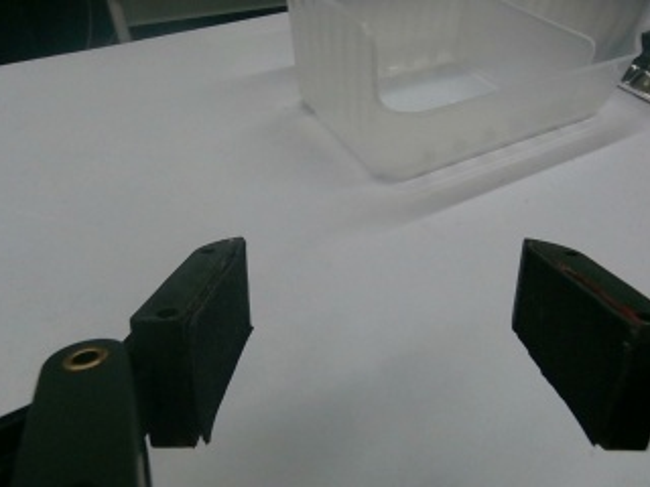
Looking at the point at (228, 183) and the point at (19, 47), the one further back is the point at (19, 47).
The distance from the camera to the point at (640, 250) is 239 mm.
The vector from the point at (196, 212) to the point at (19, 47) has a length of 1464 mm.
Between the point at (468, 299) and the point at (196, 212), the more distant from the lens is the point at (196, 212).
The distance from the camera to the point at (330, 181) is 276 mm.
